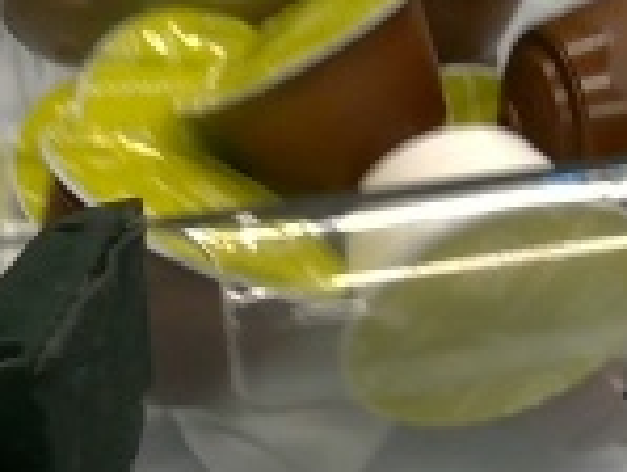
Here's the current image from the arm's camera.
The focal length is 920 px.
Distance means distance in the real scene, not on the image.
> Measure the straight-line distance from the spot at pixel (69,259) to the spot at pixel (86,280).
5 mm
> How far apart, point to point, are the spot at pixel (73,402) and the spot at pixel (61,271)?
16 mm
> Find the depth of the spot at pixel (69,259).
94 mm
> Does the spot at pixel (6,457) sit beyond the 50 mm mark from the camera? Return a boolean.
True
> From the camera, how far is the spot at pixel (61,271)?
91 mm
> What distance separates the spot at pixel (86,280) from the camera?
90 mm
